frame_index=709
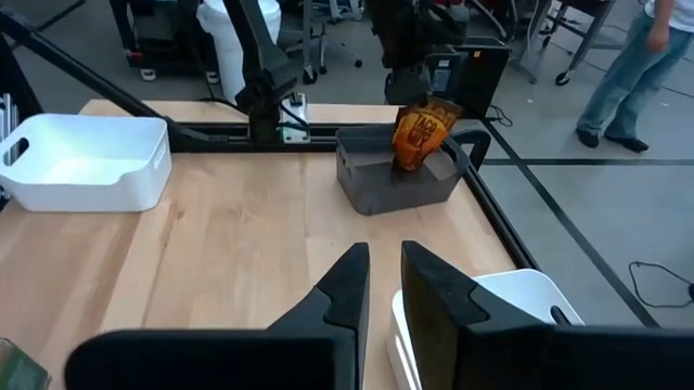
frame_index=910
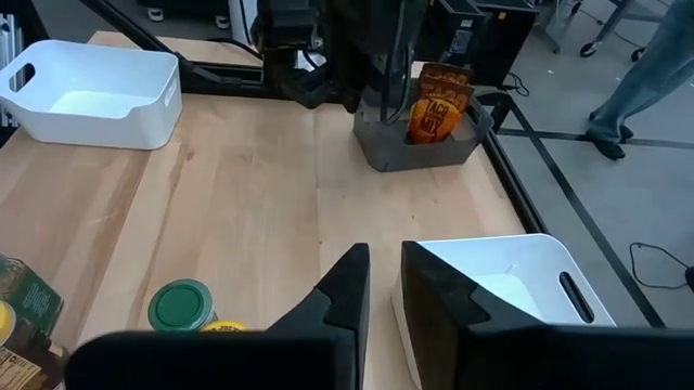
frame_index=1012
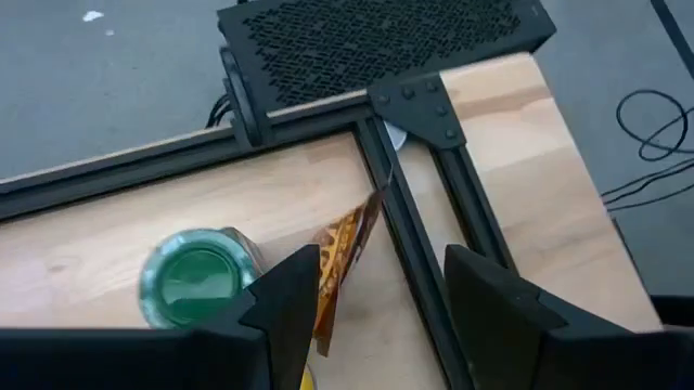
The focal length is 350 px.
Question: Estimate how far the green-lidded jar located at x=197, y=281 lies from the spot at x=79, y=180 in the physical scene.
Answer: 0.15 m

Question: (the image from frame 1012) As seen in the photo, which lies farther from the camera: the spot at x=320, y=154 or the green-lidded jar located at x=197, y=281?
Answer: the spot at x=320, y=154

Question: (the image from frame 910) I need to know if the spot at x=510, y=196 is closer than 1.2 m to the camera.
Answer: yes

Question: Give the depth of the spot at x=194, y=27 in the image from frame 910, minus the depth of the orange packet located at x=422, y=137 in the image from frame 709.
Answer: 1.79 m

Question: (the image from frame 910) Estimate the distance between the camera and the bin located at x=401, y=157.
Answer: 0.53 m

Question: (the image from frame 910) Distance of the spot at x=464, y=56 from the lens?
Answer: 2.13 m

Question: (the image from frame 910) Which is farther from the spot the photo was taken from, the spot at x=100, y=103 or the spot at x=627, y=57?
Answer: the spot at x=627, y=57

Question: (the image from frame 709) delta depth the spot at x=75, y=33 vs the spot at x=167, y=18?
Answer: 0.52 m

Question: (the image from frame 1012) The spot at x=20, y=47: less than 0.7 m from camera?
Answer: no

